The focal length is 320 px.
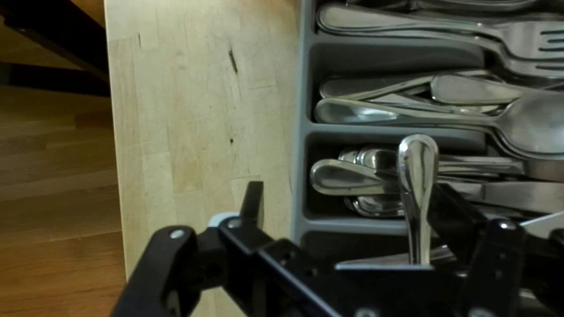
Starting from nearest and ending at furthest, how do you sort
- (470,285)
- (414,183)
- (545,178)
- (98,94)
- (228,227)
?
(470,285)
(228,227)
(414,183)
(545,178)
(98,94)

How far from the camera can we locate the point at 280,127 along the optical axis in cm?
25.9

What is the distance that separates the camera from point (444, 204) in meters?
0.147

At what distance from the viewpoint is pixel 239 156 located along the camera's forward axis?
258 millimetres

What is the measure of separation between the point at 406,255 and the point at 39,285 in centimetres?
147.4

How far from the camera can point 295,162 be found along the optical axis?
0.693ft

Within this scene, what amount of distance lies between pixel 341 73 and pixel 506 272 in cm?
19.4

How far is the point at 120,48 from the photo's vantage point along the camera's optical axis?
27.2 cm

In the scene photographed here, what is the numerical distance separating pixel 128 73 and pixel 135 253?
146mm

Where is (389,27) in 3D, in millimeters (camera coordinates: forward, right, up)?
(238, 77, 98)

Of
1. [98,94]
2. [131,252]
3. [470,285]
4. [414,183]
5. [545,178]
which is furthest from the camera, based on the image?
[98,94]

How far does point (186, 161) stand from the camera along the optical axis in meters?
0.259

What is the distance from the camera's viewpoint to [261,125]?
0.260 m

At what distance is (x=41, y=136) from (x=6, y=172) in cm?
19.2

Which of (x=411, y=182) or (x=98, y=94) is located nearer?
(x=411, y=182)

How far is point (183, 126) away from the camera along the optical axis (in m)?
0.262

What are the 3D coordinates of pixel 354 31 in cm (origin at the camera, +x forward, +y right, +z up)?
(24.4, 5.3, 9.8)

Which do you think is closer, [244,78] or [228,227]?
[228,227]

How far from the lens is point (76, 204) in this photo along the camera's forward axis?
1237 millimetres

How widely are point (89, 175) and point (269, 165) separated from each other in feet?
4.047

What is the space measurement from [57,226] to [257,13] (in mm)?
1334

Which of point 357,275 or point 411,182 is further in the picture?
point 411,182

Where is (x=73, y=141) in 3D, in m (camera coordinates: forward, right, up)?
(1.259, -0.821, 0.074)
